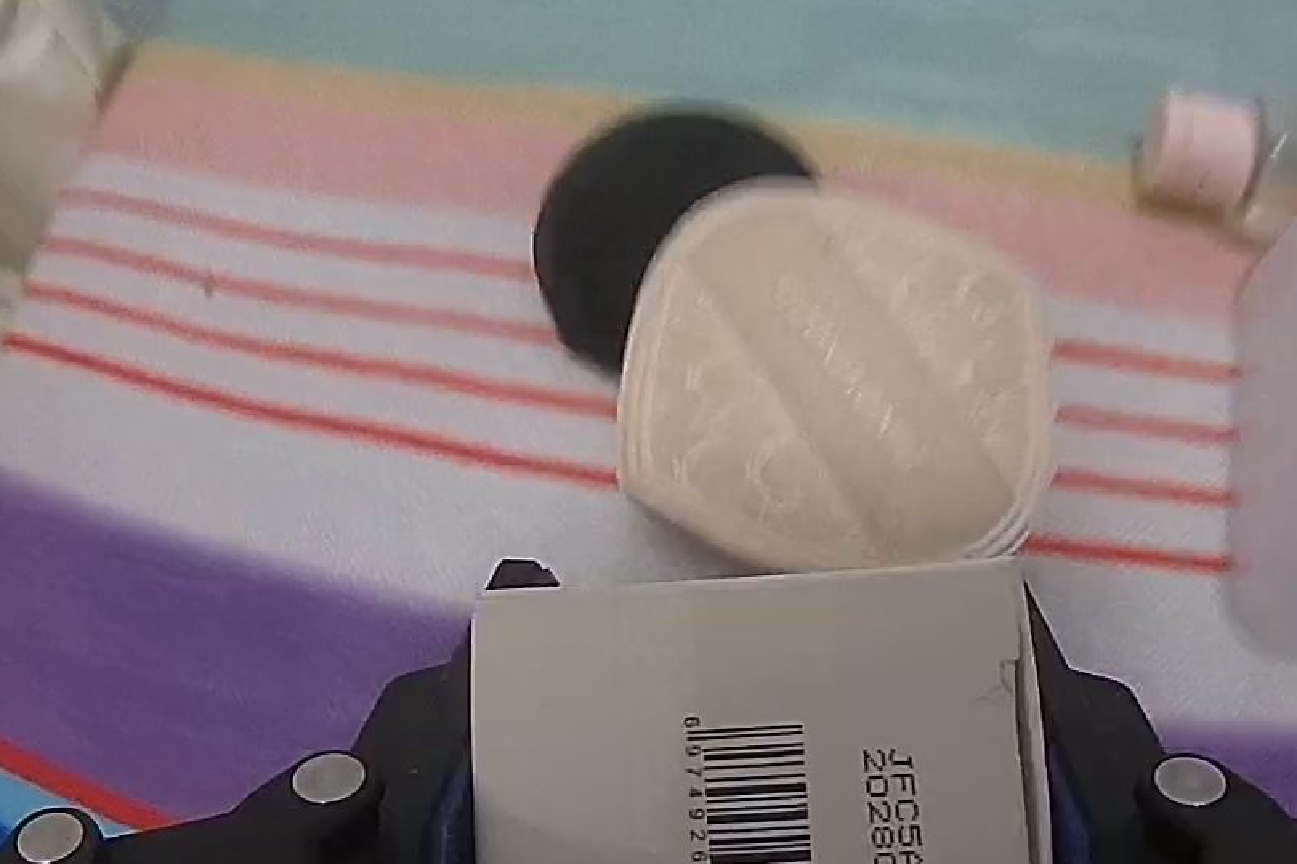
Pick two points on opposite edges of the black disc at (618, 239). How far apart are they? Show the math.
Real span ≈ 5.1 cm
Endpoints: (548, 310), (742, 115)
Span in the image = √((742 − 548)² + (310 − 115)²) = 275 px
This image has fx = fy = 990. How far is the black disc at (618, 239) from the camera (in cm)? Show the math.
Distance = focal length × real span ÷ span in the image = 990 × 5.1 ÷ 275 = 18.4 cm
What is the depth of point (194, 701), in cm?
14.7
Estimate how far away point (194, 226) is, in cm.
18.6
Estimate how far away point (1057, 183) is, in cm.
18.8
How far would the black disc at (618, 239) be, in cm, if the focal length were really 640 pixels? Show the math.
Distance = focal length × real span ÷ span in the image = 640 × 5.1 ÷ 275 = 11.9 cm
